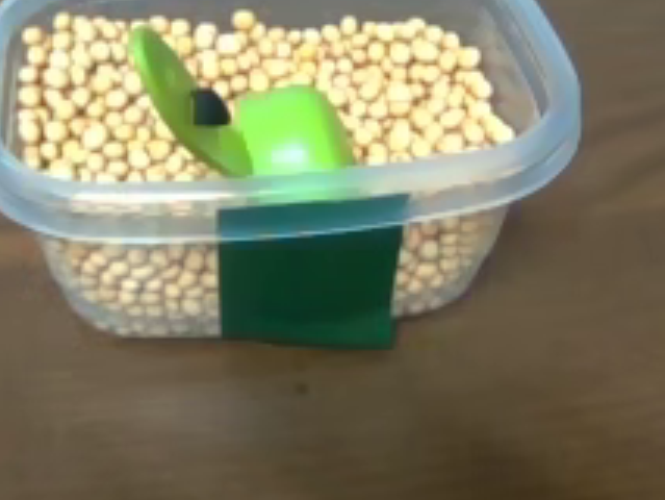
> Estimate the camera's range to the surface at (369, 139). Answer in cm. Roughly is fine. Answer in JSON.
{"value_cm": 29}
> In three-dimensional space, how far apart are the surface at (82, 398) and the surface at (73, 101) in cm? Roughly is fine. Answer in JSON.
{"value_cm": 8}
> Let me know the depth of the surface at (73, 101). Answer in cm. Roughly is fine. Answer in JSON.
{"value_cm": 28}
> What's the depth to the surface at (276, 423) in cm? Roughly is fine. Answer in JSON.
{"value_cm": 28}
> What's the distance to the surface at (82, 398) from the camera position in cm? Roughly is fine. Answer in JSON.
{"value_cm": 28}
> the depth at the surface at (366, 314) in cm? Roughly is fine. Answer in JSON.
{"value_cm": 29}
